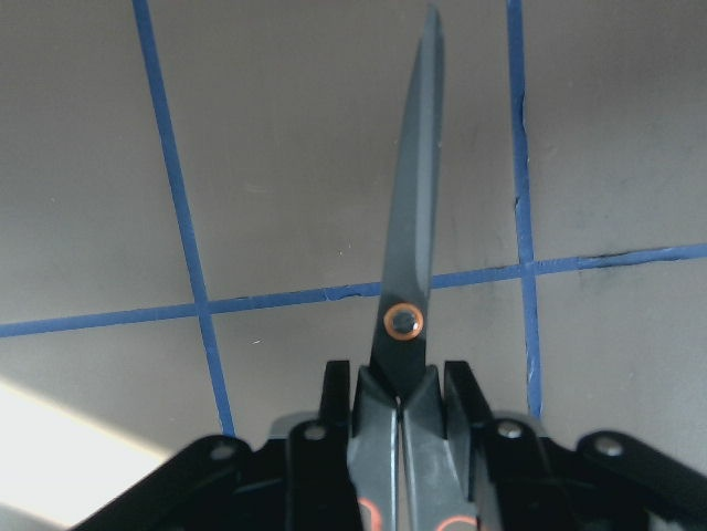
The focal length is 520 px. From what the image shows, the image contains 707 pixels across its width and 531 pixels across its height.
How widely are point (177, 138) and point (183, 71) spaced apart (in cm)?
4.4

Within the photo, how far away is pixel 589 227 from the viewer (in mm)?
365

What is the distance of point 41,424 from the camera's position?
0.407m

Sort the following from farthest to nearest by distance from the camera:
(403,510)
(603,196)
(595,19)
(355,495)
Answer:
(603,196), (595,19), (403,510), (355,495)

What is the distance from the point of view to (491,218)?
0.364 m

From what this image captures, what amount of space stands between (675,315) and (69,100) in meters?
0.456

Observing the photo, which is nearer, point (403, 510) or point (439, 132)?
point (439, 132)

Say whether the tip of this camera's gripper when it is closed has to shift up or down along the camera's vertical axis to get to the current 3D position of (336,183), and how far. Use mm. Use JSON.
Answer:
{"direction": "up", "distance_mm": 95}

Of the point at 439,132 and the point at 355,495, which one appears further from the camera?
the point at 439,132

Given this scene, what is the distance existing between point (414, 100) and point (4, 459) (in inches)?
18.07

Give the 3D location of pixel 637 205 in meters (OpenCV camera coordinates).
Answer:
(0.193, -0.041, 0.361)

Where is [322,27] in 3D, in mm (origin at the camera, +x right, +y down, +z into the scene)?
(-26, -154, 336)

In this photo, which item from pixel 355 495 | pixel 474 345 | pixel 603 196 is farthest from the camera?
pixel 474 345

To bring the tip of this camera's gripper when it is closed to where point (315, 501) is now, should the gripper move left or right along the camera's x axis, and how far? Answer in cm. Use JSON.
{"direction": "left", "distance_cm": 1.9}

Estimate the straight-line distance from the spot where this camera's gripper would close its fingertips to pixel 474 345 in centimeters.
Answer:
24.0

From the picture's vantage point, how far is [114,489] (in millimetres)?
421

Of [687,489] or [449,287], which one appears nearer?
[687,489]

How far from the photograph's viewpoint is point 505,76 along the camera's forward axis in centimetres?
34.2

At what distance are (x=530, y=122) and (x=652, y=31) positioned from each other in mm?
94

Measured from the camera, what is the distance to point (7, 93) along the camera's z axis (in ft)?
1.140

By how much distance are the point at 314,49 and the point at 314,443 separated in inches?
11.55

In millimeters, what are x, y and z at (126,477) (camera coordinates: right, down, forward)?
(-192, 173, 418)

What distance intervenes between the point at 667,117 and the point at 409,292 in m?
0.301

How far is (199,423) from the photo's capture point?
0.405 metres

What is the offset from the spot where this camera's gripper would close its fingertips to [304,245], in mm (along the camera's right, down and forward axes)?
(-53, -52, 211)

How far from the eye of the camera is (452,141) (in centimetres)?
35.2

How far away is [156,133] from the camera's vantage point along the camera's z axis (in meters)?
0.353
